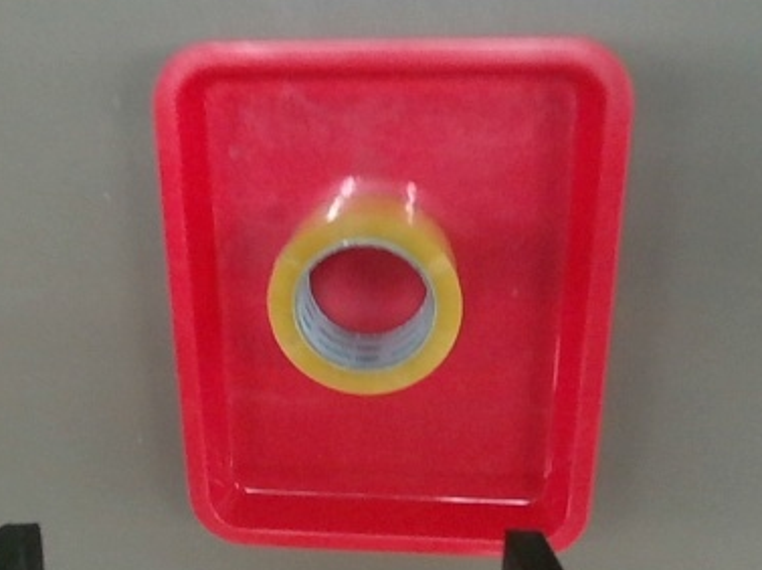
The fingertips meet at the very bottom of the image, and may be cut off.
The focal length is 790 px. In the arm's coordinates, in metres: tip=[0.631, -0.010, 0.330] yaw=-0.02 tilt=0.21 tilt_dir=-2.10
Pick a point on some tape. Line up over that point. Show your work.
Tape: pixel (360, 362)
Where the gripper would land: (361, 217)
Gap right in the image ≈ 0.000 m
Gap up in the image ≈ -0.090 m
Image right, in the arm's axes = (cos(yaw), sin(yaw)) = (cos(-0.02), sin(-0.02)) = (1.000, -0.020)
Image up, in the arm's axes = (-sin(yaw), cos(yaw)) = (0.020, 1.000)
Move = gap right × image right + gap up × image up = 0.000 × (1.000, -0.020) + (-0.090) × (0.020, 1.000) = (-0.002, -0.090) m
Goal = tip + move = (0.631, -0.010) + (-0.002, -0.090) = (0.629, -0.100) m
Distance to move = √((-0.002)² + (-0.090)²) = 0.090 m
Lined up before moving (within 0.02 m)? 0.090 ≥ 0.02, so no
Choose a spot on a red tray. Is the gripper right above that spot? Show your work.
Red tray: pixel (504, 128)
Where the gripper would land: (361, 217)
Gap right in the image ≈ 0.081 m
Gap up in the image ≈ 0.047 m
Image right, in the arm's axes = (cos(yaw), sin(yaw)) = (cos(-0.02), sin(-0.02)) = (1.000, -0.020)
Image up, in the arm's axes = (-sin(yaw), cos(yaw)) = (0.020, 1.000)
Move = gap right × image right + gap up × image up = 0.081 × (1.000, -0.020) + 0.047 × (0.020, 1.000) = (0.082, 0.045) m
Goal = tip + move = (0.631, -0.010) + (0.082, 0.045) = (0.713, 0.035) m
Distance to move = √(0.082² + 0.045²) = 0.094 m
Lined up (within 0.02 m)? 0.094 ≥ 0.02, so no
